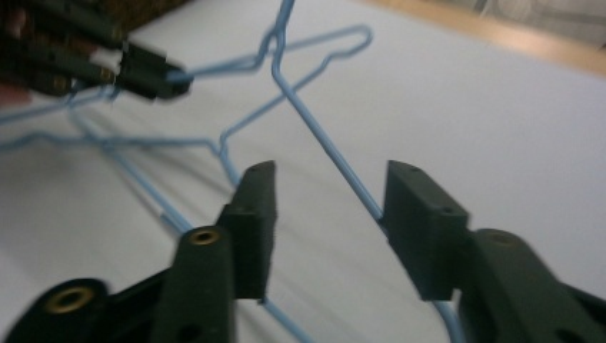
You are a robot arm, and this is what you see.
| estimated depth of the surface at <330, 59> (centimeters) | 32.0 |
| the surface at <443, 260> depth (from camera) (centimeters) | 7.6 |
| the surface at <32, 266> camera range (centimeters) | 19.3 |
